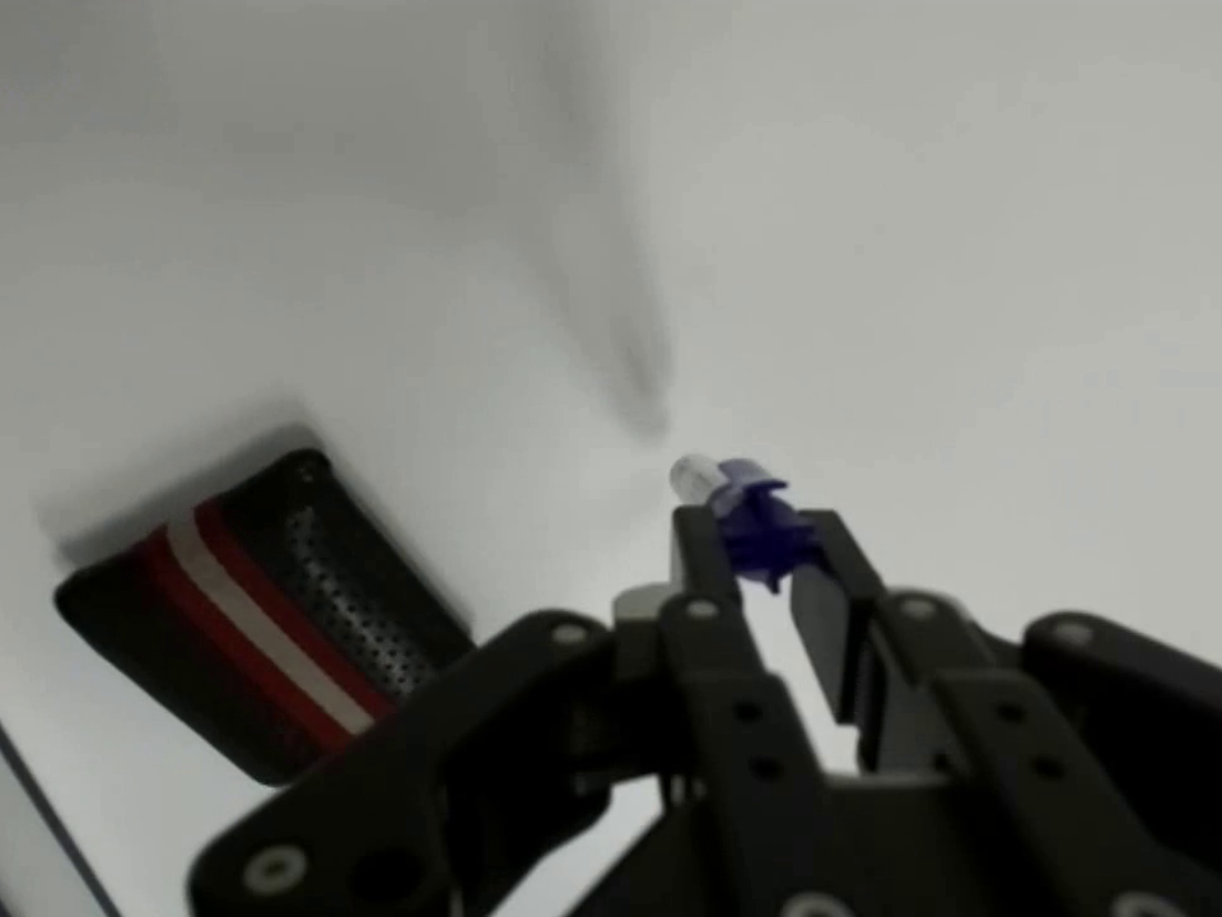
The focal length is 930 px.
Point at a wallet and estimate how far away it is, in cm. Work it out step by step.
Location: (264, 613)
Edge pixels: (159, 701), (378, 528)
Size in pixels = sqrt((378 - 159)^2 + (701 - 528)^2) = 279 px
True size: about 8.9 cm
Distance = focal length * true size / size in pixels = 930 * 8.9 / 279 = 29.7 cm
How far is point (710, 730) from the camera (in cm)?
9.5
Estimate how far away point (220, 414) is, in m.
0.276
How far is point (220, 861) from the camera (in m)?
0.083
